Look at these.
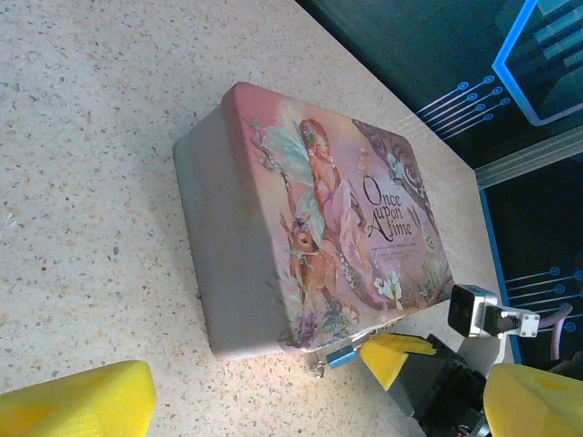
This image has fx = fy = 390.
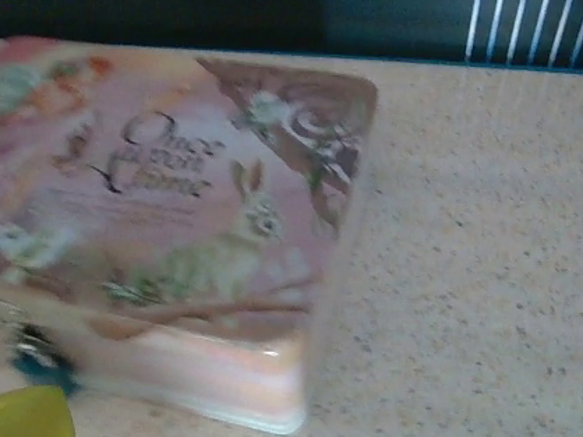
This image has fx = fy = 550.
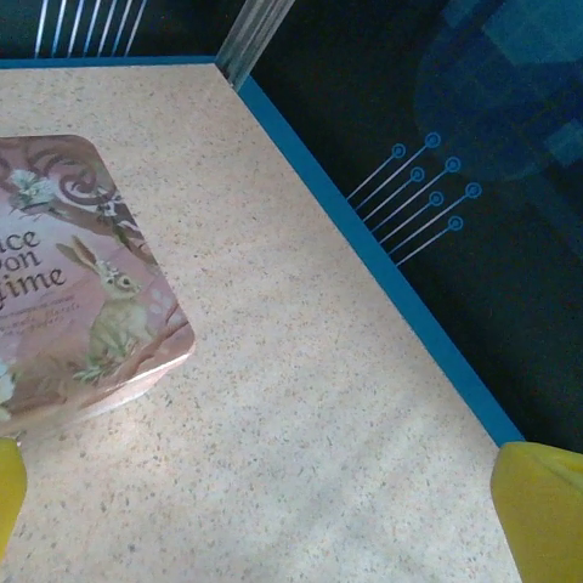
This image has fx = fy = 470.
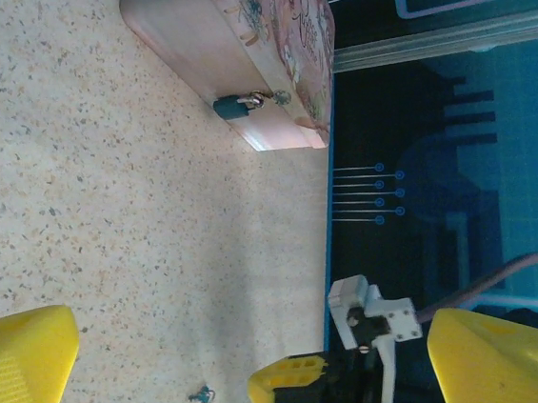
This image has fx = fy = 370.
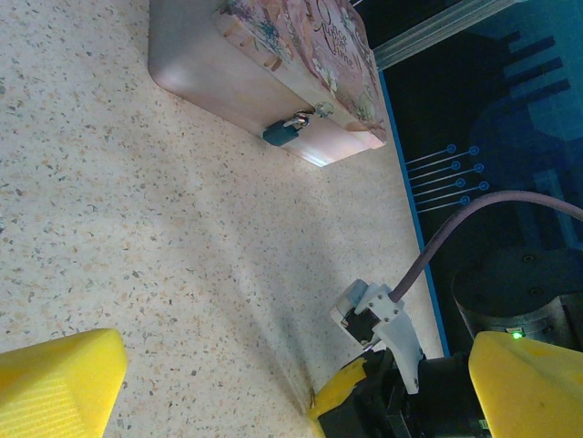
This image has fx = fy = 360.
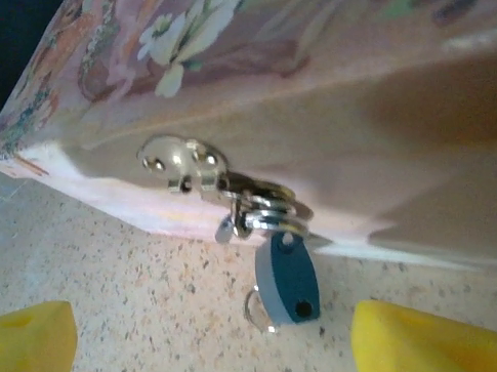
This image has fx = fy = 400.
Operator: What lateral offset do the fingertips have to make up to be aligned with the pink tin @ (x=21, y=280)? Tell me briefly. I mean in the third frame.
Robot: It's 13.2 cm left.
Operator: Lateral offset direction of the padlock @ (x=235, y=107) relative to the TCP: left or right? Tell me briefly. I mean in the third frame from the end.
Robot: Looks like left.
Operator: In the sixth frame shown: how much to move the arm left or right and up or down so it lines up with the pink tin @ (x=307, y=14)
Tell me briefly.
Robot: 1.3 cm right and 6.7 cm up.
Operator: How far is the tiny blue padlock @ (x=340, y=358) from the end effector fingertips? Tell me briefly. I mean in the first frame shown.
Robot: 25.9 cm, roughly.
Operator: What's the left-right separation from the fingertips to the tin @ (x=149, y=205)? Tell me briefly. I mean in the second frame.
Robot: Approximately 8.4 cm left.
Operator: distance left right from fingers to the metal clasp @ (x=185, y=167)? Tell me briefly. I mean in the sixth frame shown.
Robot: 0.6 cm left or so.
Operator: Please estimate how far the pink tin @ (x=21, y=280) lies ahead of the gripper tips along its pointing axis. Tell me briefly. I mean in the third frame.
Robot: I'd say 16.7 cm.
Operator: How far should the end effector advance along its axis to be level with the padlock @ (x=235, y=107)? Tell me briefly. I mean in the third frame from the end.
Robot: 25.9 cm along the approach axis.
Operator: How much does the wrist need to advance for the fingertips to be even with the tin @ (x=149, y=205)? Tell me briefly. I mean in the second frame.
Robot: Around 15.3 cm forward.
